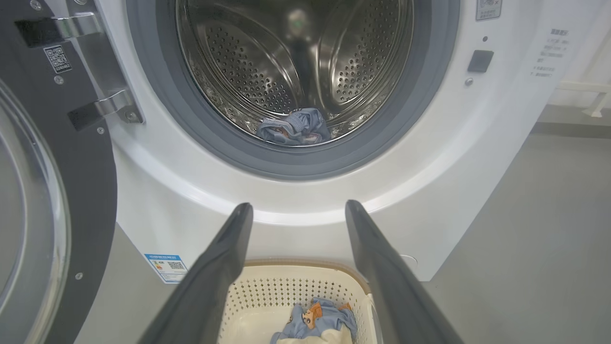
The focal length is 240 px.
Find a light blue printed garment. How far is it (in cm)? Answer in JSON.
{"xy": [298, 130], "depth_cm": 38.4}
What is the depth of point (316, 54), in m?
0.529
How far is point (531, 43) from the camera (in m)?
0.216
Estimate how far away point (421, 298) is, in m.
0.058
